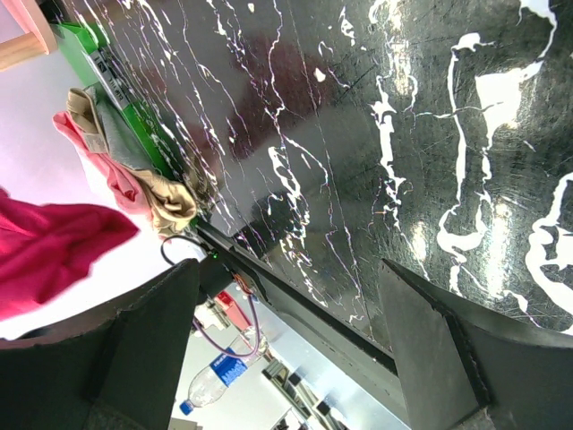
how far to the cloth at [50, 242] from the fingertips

39.1 cm

